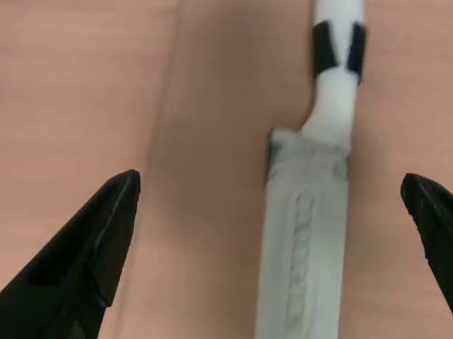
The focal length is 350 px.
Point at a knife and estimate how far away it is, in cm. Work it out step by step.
Location: (305, 265)
Edges: (266, 183), (348, 190)
Apparent size = √((348 - 266)² + (190 - 183)²) = 82 px
Physical size ≈ 4.7 cm
Depth = focal length · physical size / apparent size = 350 · 4.7 / 82 = 20.1 cm
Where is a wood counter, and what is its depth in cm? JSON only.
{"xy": [69, 86], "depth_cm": 23.2}
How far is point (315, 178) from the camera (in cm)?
19.6
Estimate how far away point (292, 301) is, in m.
0.182
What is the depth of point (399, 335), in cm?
18.9
